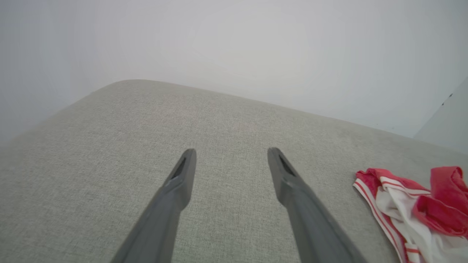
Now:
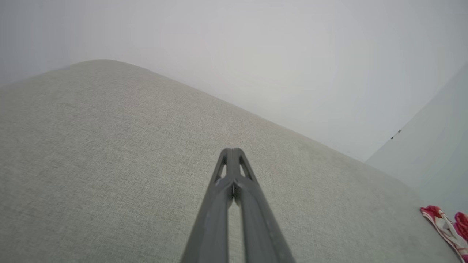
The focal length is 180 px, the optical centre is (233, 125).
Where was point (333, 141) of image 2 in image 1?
[373, 120]
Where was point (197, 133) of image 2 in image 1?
[225, 139]
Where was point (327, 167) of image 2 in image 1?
[376, 152]
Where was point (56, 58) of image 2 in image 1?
[82, 88]
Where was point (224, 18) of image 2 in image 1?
[230, 12]
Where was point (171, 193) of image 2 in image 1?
[209, 209]
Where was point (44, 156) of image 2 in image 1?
[79, 190]
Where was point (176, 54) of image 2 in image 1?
[189, 61]
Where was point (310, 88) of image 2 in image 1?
[337, 66]
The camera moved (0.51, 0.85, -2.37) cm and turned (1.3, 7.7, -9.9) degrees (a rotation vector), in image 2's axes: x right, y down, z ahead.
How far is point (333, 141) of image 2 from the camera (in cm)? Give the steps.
Same point in image 1: (373, 120)
Lens distortion: small
Without the rotation = (373, 120) rotated by (-1.3, -7.7, 9.9) degrees = (336, 144)
Shift in x = 336 - 333 = 3 px, too small to triangulate
Depth by eye ≈ 74.8 cm
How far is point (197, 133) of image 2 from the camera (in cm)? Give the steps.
Same point in image 1: (225, 139)
Lens distortion: small
Without the rotation = (225, 139) rotated by (-1.3, -7.7, 9.9) degrees = (198, 140)
Shift in y = 140 - 133 = 7 px, too small to triangulate
Depth by eye ≈ 30.3 cm
